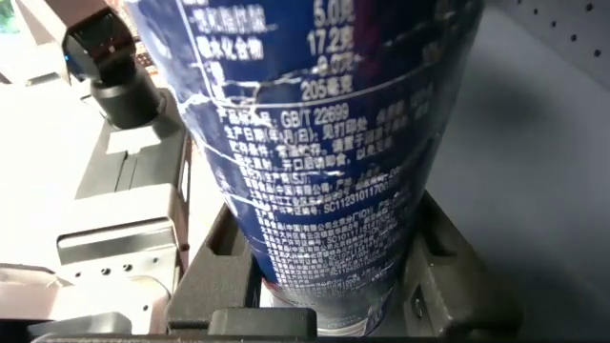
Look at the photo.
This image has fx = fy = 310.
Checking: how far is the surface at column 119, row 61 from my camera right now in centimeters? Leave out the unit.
39.9
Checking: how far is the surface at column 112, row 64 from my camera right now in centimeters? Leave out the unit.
39.2
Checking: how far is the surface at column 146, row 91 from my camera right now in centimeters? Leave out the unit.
44.3
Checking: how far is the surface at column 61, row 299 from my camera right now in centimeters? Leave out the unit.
32.5
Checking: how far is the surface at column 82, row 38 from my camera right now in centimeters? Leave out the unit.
35.3
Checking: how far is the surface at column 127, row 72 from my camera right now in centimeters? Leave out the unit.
41.8
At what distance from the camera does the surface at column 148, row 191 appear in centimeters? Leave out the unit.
40.0
